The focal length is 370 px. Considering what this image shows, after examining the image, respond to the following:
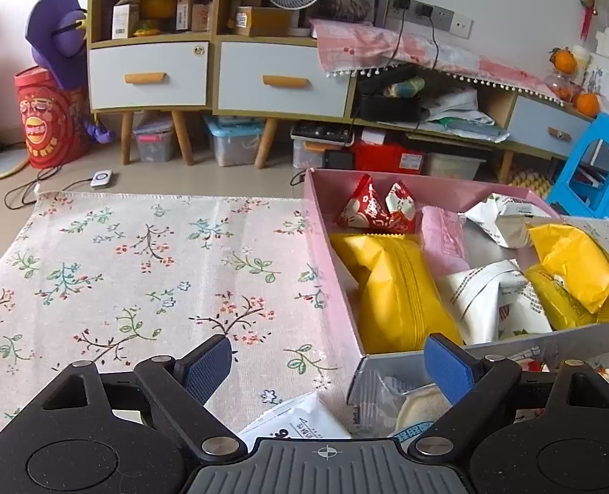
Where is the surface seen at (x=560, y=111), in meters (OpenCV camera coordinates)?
(0.883, -0.484, 0.979)

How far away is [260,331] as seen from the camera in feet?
0.740

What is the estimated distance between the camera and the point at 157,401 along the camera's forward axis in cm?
7.2

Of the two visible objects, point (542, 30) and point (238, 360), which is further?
point (542, 30)

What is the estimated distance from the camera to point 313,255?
28.7 cm

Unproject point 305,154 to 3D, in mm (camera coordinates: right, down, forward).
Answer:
(2, -283, 1095)

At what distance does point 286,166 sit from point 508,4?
41.76 inches

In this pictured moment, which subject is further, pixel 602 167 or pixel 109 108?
pixel 602 167

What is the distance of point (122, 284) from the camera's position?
243 millimetres

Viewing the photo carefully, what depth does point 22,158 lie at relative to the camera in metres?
1.054

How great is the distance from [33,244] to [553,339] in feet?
1.329

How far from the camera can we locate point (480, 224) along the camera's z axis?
336 millimetres

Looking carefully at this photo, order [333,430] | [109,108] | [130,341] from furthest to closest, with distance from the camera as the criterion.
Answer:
1. [109,108]
2. [130,341]
3. [333,430]

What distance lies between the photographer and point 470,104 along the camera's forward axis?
1028 millimetres

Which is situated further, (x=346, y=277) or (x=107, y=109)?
(x=107, y=109)

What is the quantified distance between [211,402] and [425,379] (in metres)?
0.113

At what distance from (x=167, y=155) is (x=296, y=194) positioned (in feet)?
1.461

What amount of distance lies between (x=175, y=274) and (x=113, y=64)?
0.903 m

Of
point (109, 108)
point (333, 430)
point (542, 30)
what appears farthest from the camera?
point (542, 30)

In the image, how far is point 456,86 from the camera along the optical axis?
103.5 centimetres

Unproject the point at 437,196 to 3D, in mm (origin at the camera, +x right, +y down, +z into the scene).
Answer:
(129, -49, 337)

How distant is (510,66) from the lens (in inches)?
39.11

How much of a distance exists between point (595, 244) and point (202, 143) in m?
1.119
